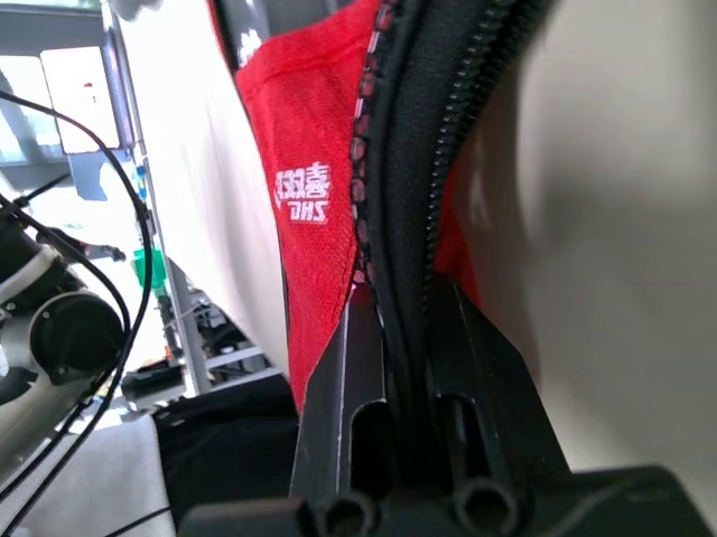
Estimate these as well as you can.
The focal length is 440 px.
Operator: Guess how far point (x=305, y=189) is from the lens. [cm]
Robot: 11.8 cm
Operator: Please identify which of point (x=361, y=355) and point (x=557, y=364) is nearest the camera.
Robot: Point (x=361, y=355)
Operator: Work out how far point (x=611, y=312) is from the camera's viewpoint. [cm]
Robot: 7.8 cm
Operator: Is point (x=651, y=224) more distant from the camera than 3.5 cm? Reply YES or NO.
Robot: YES
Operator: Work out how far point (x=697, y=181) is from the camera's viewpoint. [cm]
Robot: 6.2 cm
